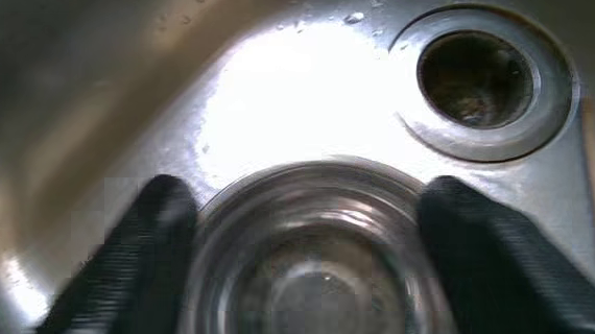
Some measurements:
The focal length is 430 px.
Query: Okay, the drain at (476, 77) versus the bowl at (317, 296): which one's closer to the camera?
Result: bowl
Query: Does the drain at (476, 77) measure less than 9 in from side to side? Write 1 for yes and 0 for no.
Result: 1
